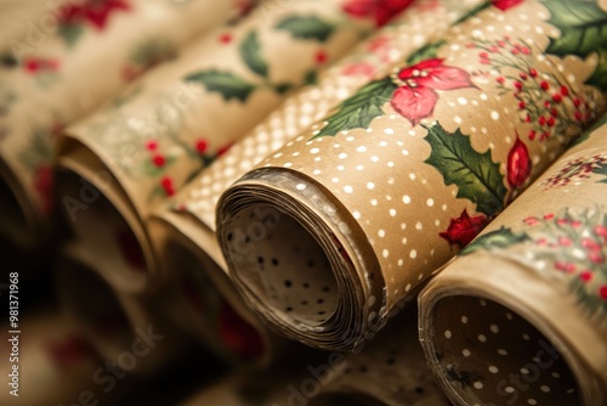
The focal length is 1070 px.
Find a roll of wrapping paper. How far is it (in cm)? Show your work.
Position in the image: (117, 317)
Edges: (60, 265), (168, 364)
Size in the image = √((168 - 60)² + (364 - 265)²) = 147 px
Real size ≈ 4.9 cm
Distance = focal length · real size / size in the image = 1070 · 4.9 / 147 = 35.7 cm
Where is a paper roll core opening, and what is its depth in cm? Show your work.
Position in the image: (282, 264)
Edges: (238, 212), (329, 317)
Size in the image = √((329 - 238)² + (317 - 212)²) = 139 px
Real size ≈ 3.6 cm
Distance = focal length · real size / size in the image = 1070 · 3.6 / 139 = 27.7 cm
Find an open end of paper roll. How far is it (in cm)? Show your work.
Position in the image: (103, 231)
Edges: (60, 170), (142, 287)
Size in the image = √((142 - 60)² + (287 - 170)²) = 143 px
Real size ≈ 4.4 cm
Distance = focal length · real size / size in the image = 1070 · 4.4 / 143 = 32.9 cm
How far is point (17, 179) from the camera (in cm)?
32.8
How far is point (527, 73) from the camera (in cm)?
26.1
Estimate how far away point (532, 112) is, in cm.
25.9
